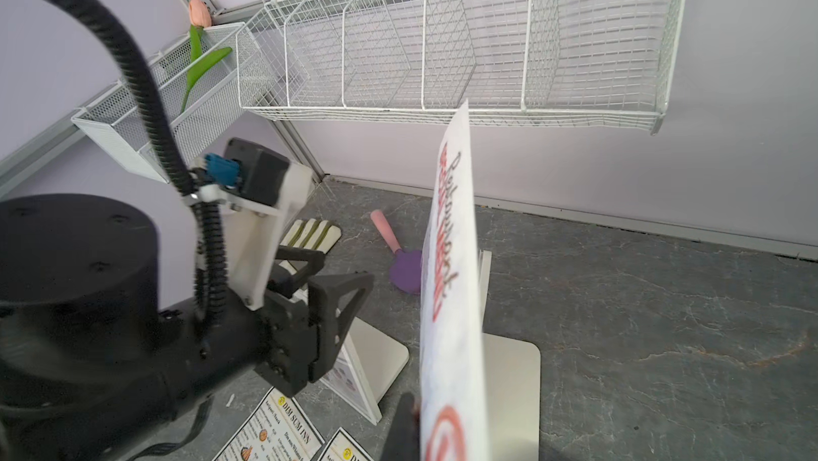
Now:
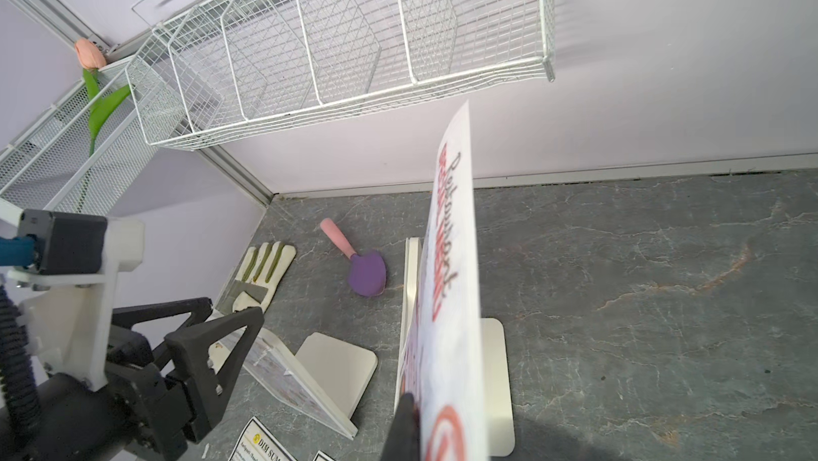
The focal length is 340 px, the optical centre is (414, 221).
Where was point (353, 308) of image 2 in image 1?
[391, 301]
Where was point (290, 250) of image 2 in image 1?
[335, 231]
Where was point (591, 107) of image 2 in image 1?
[669, 162]
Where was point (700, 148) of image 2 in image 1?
[771, 226]
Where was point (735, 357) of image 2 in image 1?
[778, 440]
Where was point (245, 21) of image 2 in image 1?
[352, 13]
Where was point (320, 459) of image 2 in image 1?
[341, 435]
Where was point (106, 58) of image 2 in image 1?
[212, 20]
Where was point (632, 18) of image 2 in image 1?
[735, 89]
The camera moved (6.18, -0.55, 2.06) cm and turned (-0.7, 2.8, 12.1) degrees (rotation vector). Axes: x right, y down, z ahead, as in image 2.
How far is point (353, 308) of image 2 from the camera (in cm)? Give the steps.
Same point in image 1: (391, 301)
Lens distortion: small
With the camera's turn undone = (391, 301) rotated by (0.7, -2.8, -12.1) degrees = (391, 302)
Shift in x = 391 - 353 = 38 px
Pixels from centre = 391 - 414 = -23 px
Depth = (focal length * move right - pixels from centre * move ahead) / shift = (340 * 6.18 - (-23) * 2.06) / 38 = (2101.2 - (-47.38)) / 38 = 2148.58 / 38 = 56.5 cm
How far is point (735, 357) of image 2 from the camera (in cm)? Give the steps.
Same point in image 1: (778, 440)
Lens distortion: small, but non-square pixels can throw off triangulation
Depth by eye ≈ 34.8 cm
